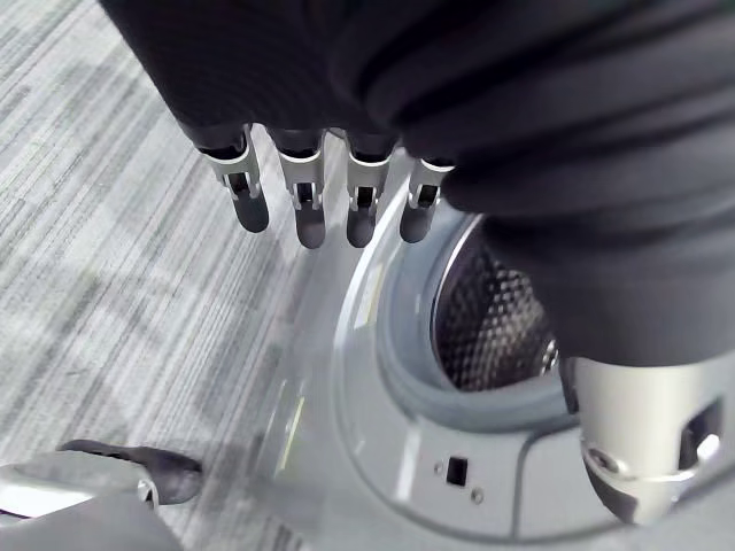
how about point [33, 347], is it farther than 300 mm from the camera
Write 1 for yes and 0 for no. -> 1
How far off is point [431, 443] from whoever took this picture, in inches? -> 9.7 in.
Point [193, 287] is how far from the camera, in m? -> 0.559 m.
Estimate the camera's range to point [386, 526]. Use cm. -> 24.3 cm.
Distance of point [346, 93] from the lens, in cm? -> 6.6 cm.
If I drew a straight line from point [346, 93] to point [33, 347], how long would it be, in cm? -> 59.7 cm.
